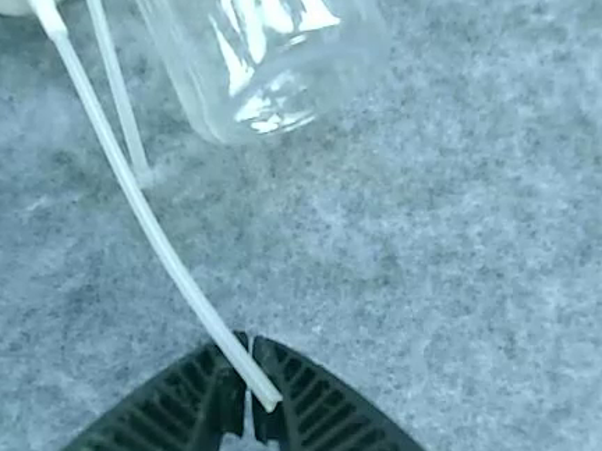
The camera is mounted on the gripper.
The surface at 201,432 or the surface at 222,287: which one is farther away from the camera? The surface at 222,287.
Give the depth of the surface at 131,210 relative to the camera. 14.1 centimeters.
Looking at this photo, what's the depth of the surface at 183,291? 13.5 centimeters.
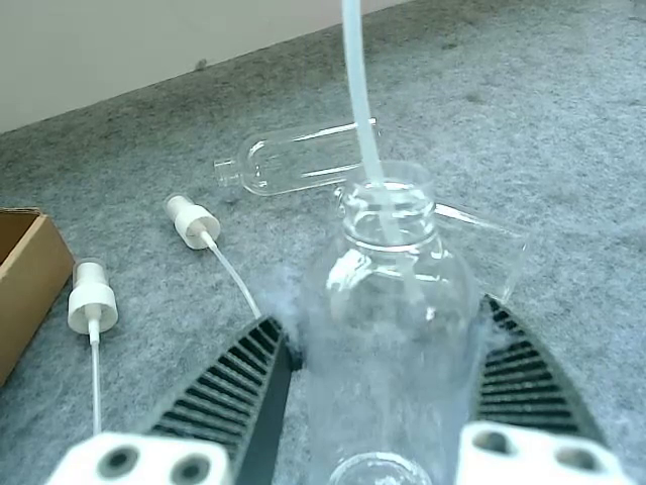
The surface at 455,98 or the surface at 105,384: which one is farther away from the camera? The surface at 455,98.
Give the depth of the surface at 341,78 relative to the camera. 43.1 centimeters.
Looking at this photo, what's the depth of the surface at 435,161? 33.3 centimeters.
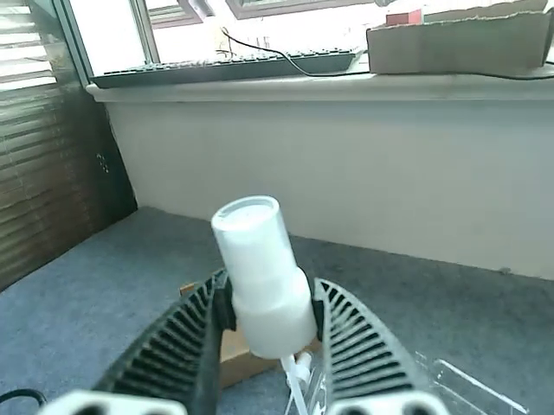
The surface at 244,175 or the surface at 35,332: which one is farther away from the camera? The surface at 244,175.
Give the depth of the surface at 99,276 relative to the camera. 65.7 centimeters.
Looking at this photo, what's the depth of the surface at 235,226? 10.7 centimeters.
